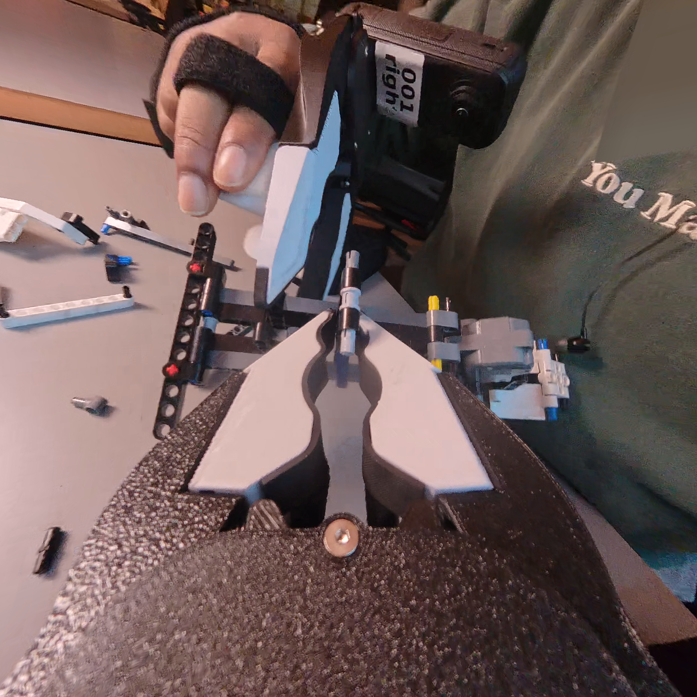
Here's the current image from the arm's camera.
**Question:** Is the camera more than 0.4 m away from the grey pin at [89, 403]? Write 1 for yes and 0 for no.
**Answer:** 0

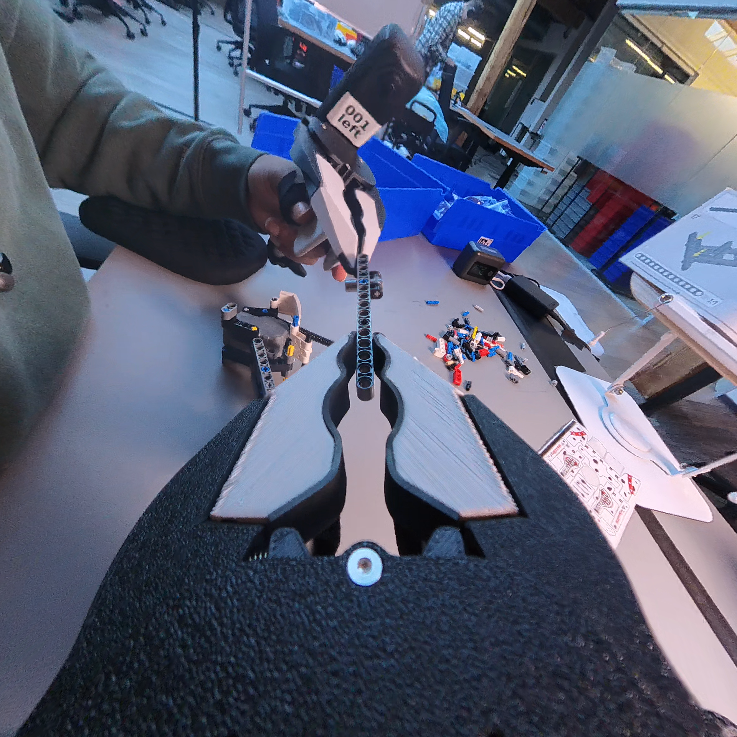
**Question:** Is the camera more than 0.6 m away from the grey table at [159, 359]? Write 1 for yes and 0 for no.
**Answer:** 0

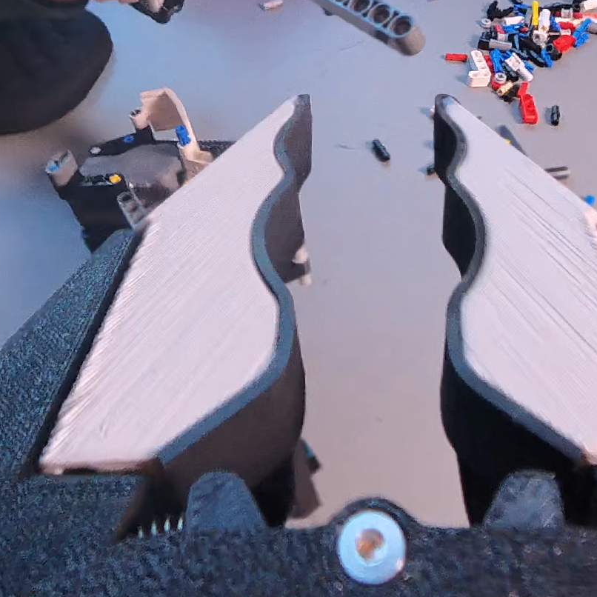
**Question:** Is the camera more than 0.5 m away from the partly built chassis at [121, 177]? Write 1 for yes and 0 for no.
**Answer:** 0

